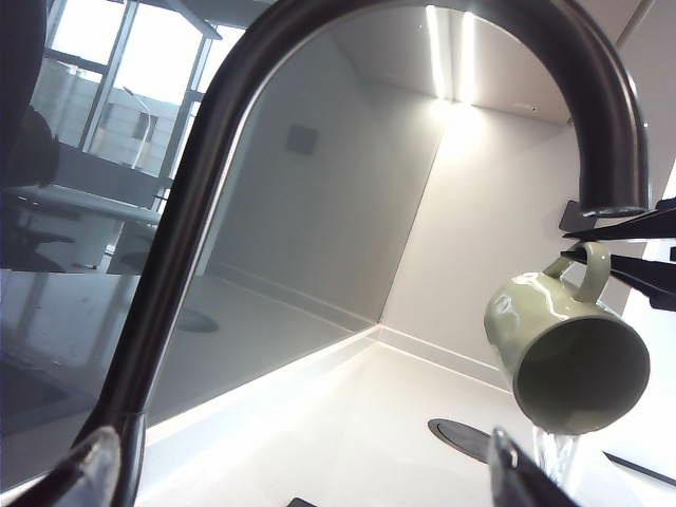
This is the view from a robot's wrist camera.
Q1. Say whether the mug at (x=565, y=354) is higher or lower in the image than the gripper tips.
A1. The mug at (x=565, y=354) is higher in the image.

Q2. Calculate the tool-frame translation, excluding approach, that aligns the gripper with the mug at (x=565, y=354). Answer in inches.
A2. The gripper should go 6.9 in to the right and 6.7 in down.

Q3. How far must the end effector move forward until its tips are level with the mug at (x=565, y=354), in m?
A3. 0.226 m or so.

